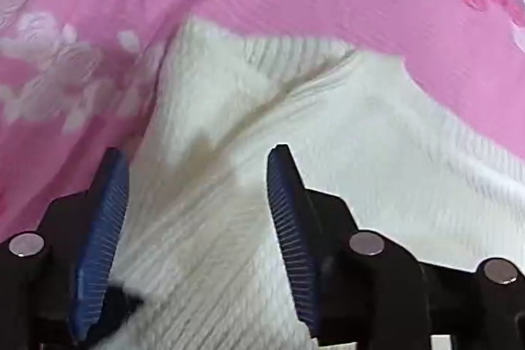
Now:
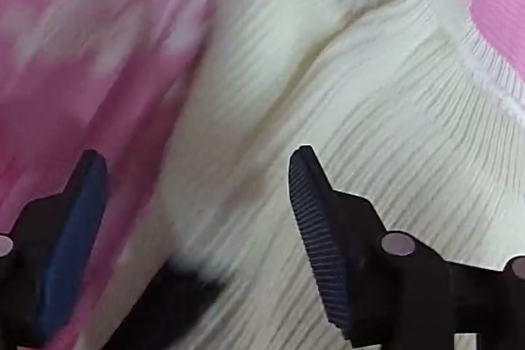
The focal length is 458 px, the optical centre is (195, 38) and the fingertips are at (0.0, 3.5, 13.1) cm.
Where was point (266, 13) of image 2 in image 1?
[201, 88]
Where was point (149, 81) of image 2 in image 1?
[106, 141]
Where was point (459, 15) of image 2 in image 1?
[393, 76]
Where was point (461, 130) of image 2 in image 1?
[391, 185]
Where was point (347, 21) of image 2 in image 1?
[278, 93]
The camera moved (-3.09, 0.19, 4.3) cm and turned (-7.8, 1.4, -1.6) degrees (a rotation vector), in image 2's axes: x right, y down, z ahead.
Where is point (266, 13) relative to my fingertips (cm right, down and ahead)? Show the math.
In image 1: (201, 88)
Lens distortion: small
Corrected for the turn = (201, 88) rotated by (7.8, -1.4, 1.6) degrees = (189, 25)
Disparity in x = 189 - 266 = -77 px
Pixels from centre = 189 - 195 = -6 px
Depth = (focal length * move right - pixels from centre * move ahead) / disparity = (458 * (-3.09) - (-6) * 4.3) / (-77) = (-1415.22 - (-25.8)) / (-77) = -1389.42 / (-77) = 18.0 cm
Right of the camera = (x - centre x) * depth / focal length = (266 - 195) * 18.0 / 458 = 2.8 cm
Down from the camera = (y - centre y) * depth / focal length = (13 - 38) * 18.0 / 458 = -1.0 cm
From the fingertips = (right, down, depth) - fingertips = (2.8, -1.0, 18.0) - (0.0, 3.5, 13.1) = (2.8, -4.5, 4.9) cm
Between the fingers? no
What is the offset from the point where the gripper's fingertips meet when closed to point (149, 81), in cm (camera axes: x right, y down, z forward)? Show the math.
In image 1: (106, 141)
Lens distortion: small
Corrected for the turn = (106, 141) rotated by (7.8, -1.4, 1.6) degrees = (94, 75)
Disparity in x = 94 - 149 = -55 px
Pixels from centre = 94 - 195 = -101 px
Depth = (focal length * move right - pixels from centre * move ahead) / disparity = (458 * (-3.09) - (-101) * 4.3) / (-55) = (-1415.22 - (-434.3)) / (-55) = -980.92 / (-55) = 17.8 cm
Right of the camera = (x - centre x) * depth / focal length = (149 - 195) * 17.8 / 458 = -1.8 cm
Down from the camera = (y - centre y) * depth / focal length = (81 - 38) * 17.8 / 458 = 1.7 cm
From the fingertips = (right, down, depth) - fingertips = (-1.8, 1.7, 17.8) - (0.0, 3.5, 13.1) = (-1.8, -1.8, 4.7) cm
Between the fingers? no
